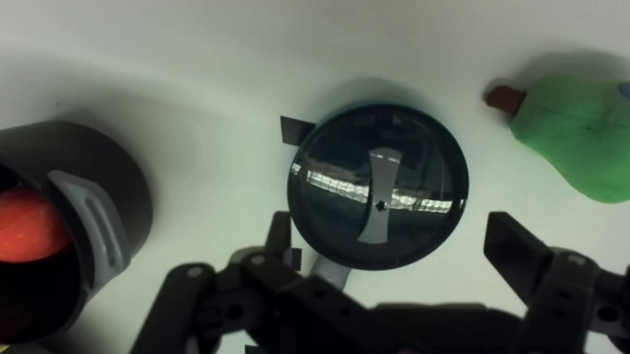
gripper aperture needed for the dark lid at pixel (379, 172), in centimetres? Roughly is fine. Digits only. 11
